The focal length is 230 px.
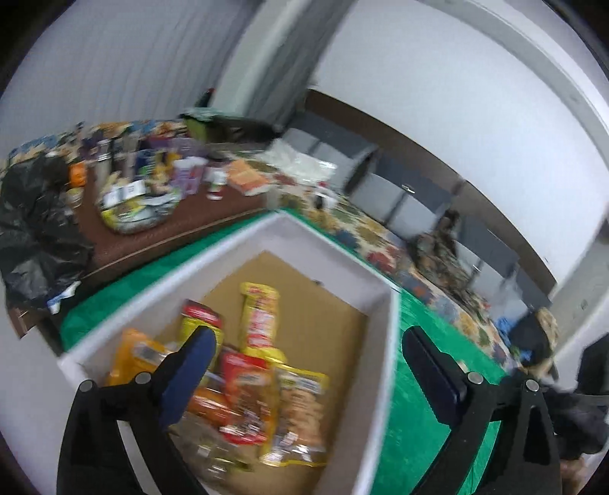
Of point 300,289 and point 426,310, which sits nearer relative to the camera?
point 300,289

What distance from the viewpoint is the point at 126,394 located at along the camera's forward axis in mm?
51

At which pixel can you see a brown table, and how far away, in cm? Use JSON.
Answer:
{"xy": [166, 233], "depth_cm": 52.6}

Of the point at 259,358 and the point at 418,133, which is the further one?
the point at 418,133

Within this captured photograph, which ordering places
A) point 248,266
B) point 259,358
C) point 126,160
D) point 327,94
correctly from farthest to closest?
point 327,94 → point 126,160 → point 248,266 → point 259,358

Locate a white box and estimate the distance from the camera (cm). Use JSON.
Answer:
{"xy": [385, 365], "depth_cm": 30.6}

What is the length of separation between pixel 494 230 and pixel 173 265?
174.6 centimetres

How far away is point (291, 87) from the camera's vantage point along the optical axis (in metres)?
1.413

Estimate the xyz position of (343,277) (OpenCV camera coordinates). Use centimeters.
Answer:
(7.8, 3.3, 50.4)

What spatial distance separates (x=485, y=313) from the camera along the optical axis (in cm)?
109.0

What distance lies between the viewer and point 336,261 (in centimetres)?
49.4

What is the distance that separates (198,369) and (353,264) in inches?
16.76

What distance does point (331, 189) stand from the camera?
1340 mm

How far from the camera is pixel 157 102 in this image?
1.740 meters

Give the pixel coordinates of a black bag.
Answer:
(34,213)

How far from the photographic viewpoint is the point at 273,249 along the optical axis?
1.747 feet

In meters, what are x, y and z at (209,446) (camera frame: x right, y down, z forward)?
(-0.099, 0.187, 0.168)

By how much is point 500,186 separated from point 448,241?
0.621m

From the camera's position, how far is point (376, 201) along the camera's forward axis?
1323 millimetres

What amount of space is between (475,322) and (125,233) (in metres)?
1.495
